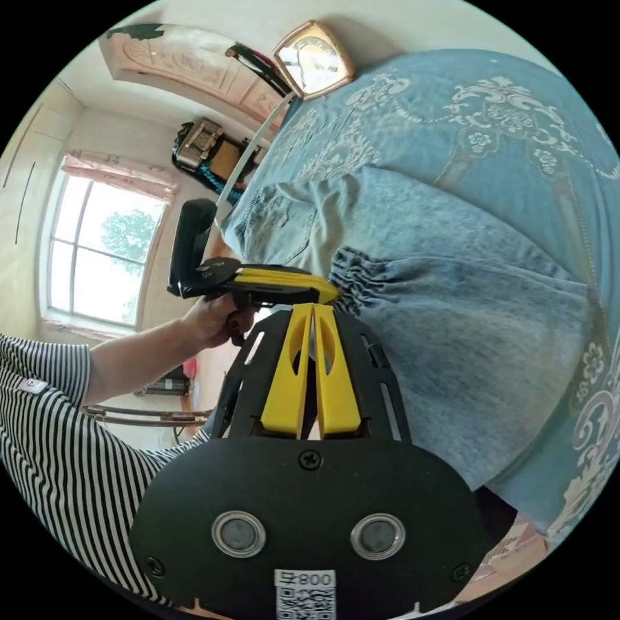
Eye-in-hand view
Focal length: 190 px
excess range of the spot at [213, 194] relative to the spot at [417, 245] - 294 centimeters
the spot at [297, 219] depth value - 56 centimeters
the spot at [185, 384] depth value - 405 centimeters
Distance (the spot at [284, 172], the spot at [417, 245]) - 77 centimeters
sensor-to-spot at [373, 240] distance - 35 centimeters
